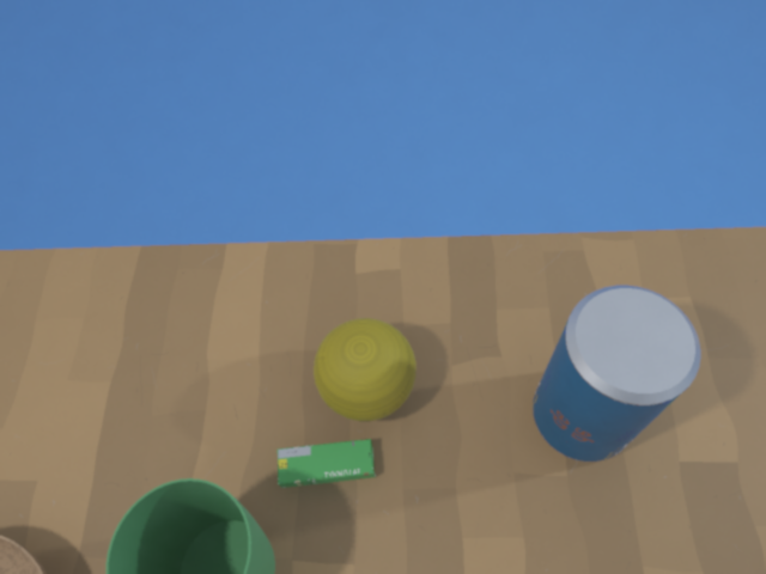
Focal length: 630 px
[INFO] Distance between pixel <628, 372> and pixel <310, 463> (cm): 20.5
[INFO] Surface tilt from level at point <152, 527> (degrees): 86
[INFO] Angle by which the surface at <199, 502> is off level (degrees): 86
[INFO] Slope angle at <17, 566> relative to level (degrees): 37
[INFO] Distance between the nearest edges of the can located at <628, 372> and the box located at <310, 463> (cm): 10.9
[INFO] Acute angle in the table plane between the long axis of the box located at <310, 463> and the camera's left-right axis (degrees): 6
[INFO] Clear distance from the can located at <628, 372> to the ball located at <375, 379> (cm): 7.9
